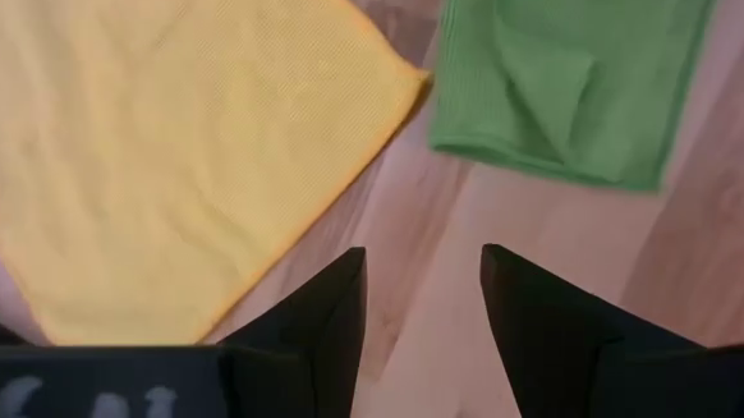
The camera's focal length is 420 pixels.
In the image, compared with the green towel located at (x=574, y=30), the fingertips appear lower.
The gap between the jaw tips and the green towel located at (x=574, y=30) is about 15.2cm.
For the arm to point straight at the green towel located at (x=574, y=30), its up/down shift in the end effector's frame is 6.1cm up.
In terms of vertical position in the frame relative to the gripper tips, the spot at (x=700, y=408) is further down.
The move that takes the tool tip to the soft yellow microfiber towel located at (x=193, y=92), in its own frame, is 12.4cm left, 2.7cm up and 15.4cm forward.
